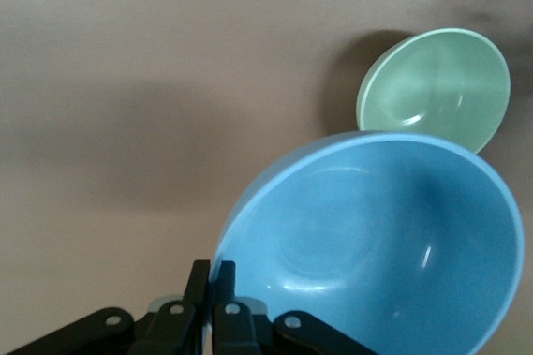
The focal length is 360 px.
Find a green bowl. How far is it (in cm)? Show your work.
Location: (435, 88)
Edges: (368, 71), (509, 99)
Apparent size = √((509 - 368)² + (99 - 71)²) = 144 px
Real size ≈ 13.1 cm
Distance from the camera = focal length · real size / apparent size = 360 · 13.1 / 144 = 32.8 cm
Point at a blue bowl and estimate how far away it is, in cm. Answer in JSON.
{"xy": [383, 247], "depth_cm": 18.7}
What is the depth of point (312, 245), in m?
0.188
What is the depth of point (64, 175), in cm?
38.2
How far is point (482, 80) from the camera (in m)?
0.328
